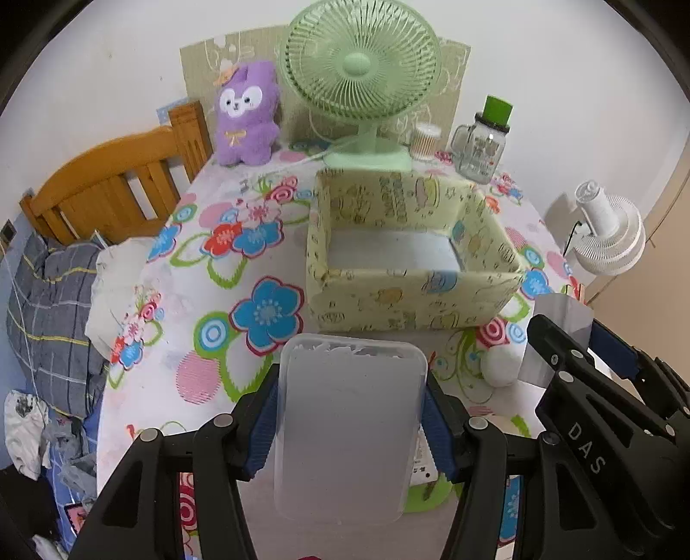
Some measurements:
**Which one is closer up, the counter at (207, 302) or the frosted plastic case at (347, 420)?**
The frosted plastic case.

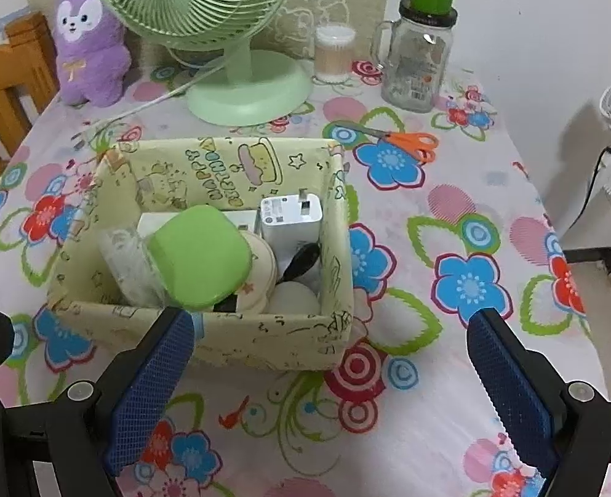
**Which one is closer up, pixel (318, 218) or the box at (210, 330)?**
The box at (210, 330).

